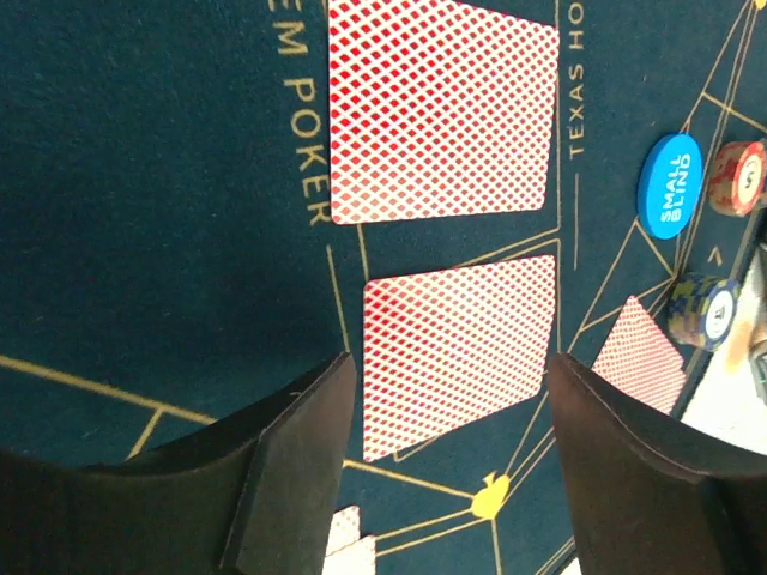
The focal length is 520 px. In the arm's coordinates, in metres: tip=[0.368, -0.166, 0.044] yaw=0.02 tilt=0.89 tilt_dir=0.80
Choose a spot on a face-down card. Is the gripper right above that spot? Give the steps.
Face-down card: at (456, 355)
Spot straight below the gripper: (401, 332)
Gap right in the picture ≈ 0.024 m
Gap up in the picture ≈ -0.014 m
Picture right, in the arm's axes = (cos(yaw), sin(yaw)) = (cos(0.02), sin(0.02)) = (1.000, 0.020)
Picture up, in the arm's axes = (-sin(yaw), cos(yaw)) = (-0.020, 1.000)
Move = gap right × picture right + gap up × picture up = 0.024 × (1.000, 0.020) + (-0.014) × (-0.020, 1.000) = (0.024, -0.014) m
Goal = tip + move = (0.368, -0.166) + (0.024, -0.014) = (0.392, -0.180) m
Distance to move = √(0.024² + (-0.014)²) = 0.028 m
Lined up (within 0.02 m)? 0.028 ≥ 0.02, so no
